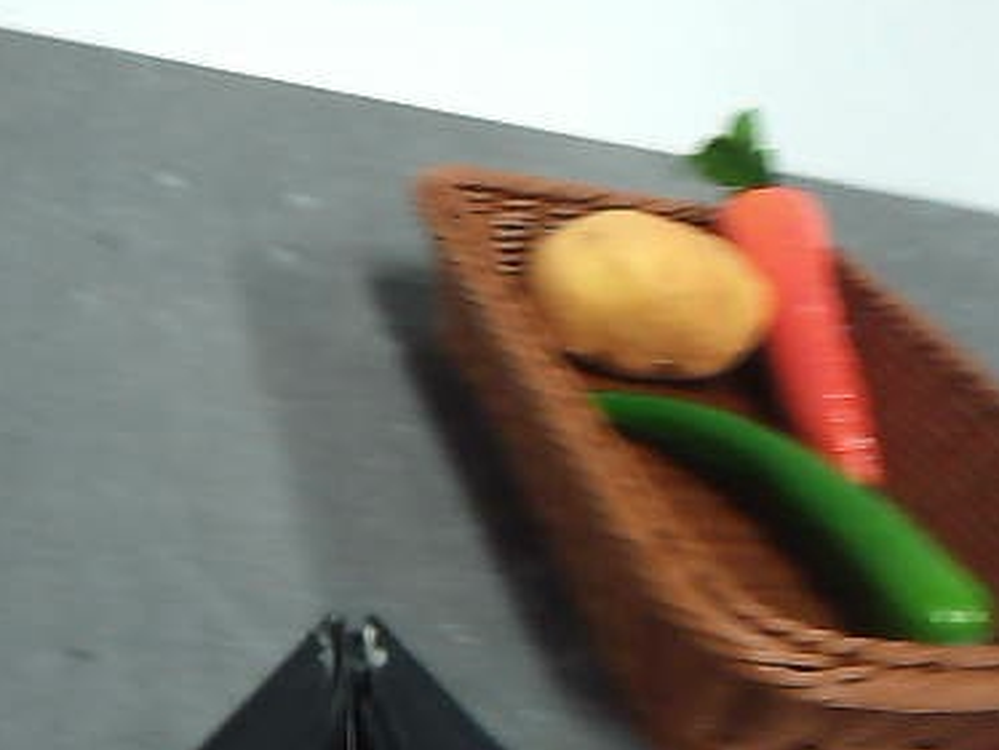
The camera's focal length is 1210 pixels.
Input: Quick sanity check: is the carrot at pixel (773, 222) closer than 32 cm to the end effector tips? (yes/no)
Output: No.
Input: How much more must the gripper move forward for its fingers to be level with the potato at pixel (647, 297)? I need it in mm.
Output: 319
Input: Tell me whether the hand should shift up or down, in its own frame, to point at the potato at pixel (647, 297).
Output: down
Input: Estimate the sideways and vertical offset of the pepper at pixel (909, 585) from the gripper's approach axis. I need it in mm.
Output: right by 156; down by 92
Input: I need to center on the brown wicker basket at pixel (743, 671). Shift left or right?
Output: right
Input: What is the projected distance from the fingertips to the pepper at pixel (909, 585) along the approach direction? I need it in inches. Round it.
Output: 7
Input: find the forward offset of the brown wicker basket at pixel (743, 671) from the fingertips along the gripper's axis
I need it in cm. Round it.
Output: 11
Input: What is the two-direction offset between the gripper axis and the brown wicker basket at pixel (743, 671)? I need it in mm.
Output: right by 85; down by 73
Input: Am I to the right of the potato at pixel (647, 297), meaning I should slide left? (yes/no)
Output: No.
